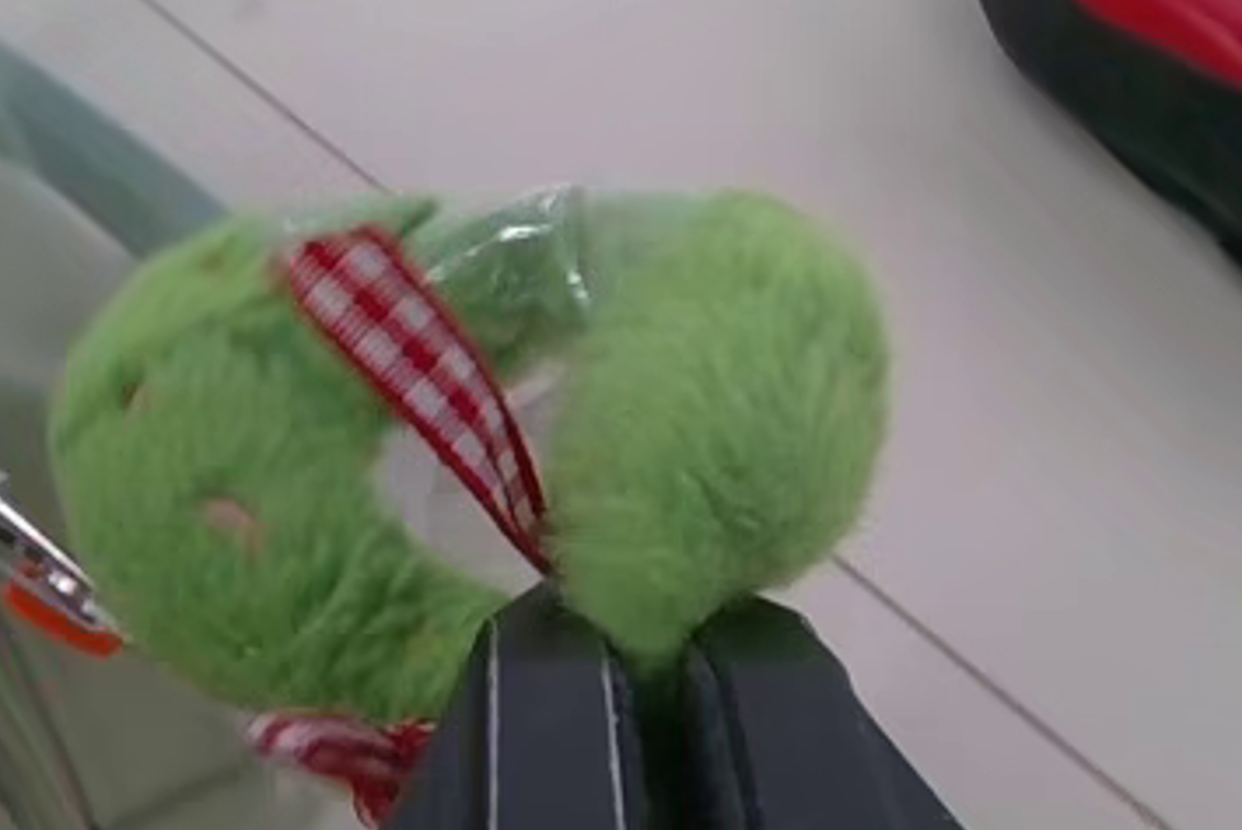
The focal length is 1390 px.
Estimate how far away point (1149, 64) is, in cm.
34.9
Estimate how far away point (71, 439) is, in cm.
11.2
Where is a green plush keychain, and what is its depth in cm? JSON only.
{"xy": [239, 390], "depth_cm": 10.6}
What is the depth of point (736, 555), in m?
0.087
